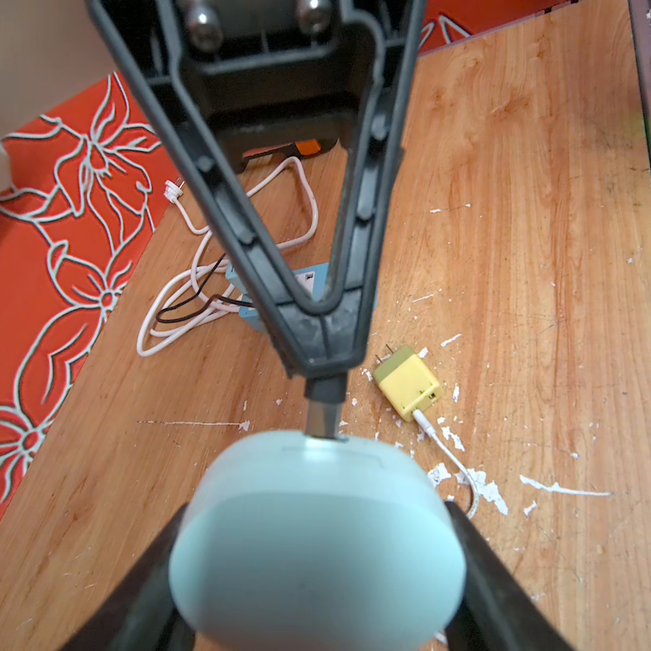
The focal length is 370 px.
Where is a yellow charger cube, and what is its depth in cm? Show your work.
Pixel: (404, 378)
Opposite edges: (387, 398), (427, 367)
Size in the image = sqrt((427 - 387)^2 + (398 - 367)^2) = 51 px
Physical size ≈ 4.0 cm
Distance = focal length * physical size / size in the image = 370 * 4.0 / 51 = 29.0 cm
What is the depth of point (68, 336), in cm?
60.1
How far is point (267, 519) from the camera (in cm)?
6.7
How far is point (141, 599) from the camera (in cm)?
6.6
